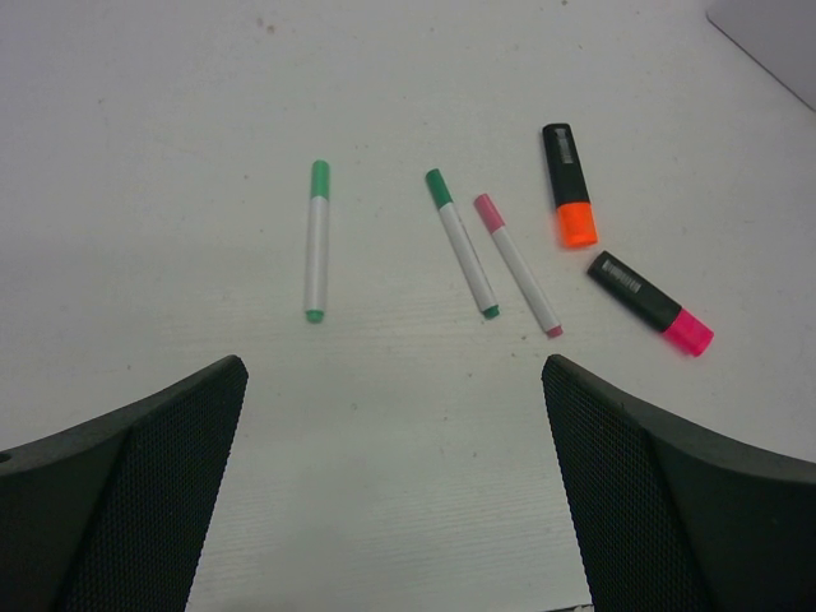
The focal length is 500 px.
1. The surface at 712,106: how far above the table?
Its height is 0.0 centimetres.
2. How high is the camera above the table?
The camera is at 35.6 centimetres.
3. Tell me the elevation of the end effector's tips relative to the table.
The drop is 20.6 centimetres.
